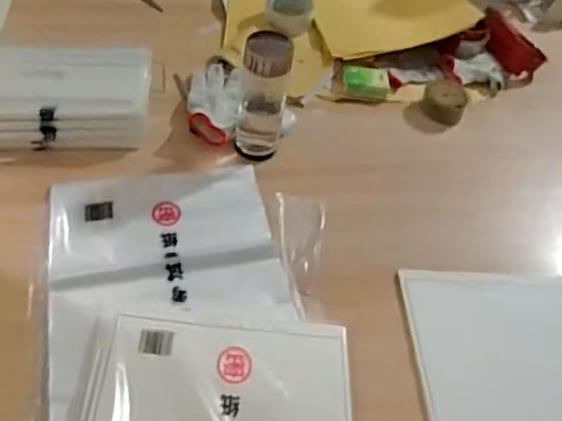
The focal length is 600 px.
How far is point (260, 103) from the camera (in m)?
0.835
